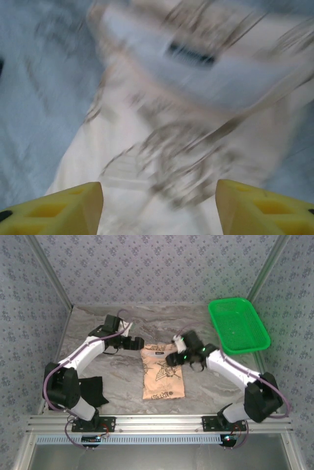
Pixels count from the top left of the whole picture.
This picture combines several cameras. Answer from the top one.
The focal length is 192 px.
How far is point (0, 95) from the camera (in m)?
0.33
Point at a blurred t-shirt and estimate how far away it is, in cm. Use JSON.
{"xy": [161, 147], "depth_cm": 18.8}
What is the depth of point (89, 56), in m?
0.27
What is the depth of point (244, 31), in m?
0.20
